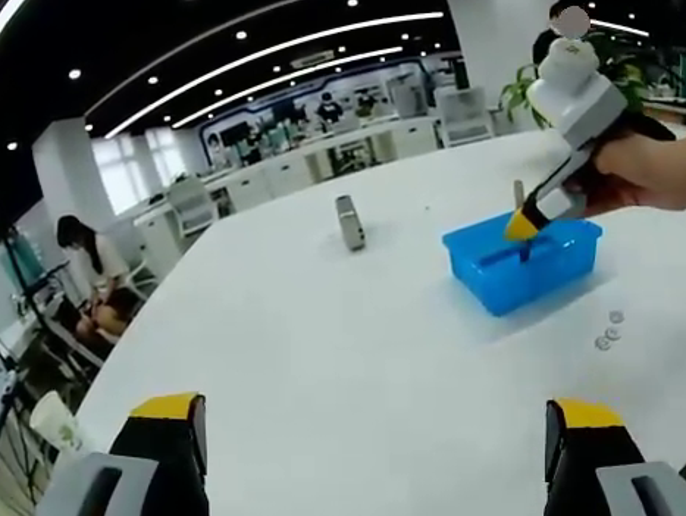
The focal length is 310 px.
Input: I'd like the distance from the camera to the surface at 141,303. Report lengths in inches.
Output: 66.5 in
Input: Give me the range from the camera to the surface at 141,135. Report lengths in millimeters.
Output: 4988 mm
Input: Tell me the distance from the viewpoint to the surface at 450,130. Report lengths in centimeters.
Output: 259.6 cm
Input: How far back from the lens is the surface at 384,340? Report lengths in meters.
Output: 0.319 m
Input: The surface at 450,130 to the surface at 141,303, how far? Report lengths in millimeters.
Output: 2880 mm
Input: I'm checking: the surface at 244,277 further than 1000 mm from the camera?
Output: nope
